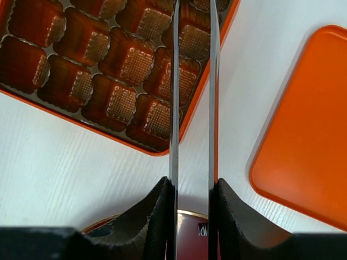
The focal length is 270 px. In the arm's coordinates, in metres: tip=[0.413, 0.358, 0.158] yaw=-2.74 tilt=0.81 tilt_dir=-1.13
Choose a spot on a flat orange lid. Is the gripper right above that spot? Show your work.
Flat orange lid: at (339, 124)
Going straight down, the gripper lands at: (200, 160)
Offset right in the picture ≈ 0.145 m
Offset up in the picture ≈ 0.039 m
Picture right, in the arm's axes = (cos(yaw), sin(yaw)) = (cos(-2.74), sin(-2.74)) = (-0.920, -0.391)
Picture up, in the arm's axes = (-sin(yaw), cos(yaw)) = (0.391, -0.920)
Move = offset right × picture right + offset up × picture up = 0.145 × (-0.920, -0.391) + 0.039 × (0.391, -0.920) = (-0.118, -0.093) m
Target = tip + move = (0.413, 0.358) + (-0.118, -0.093) = (0.295, 0.265) m
Distance to move = √((-0.118)² + (-0.093)²) = 0.150 m
Lined up (within 0.02 m)? 0.150 ≥ 0.02, so no
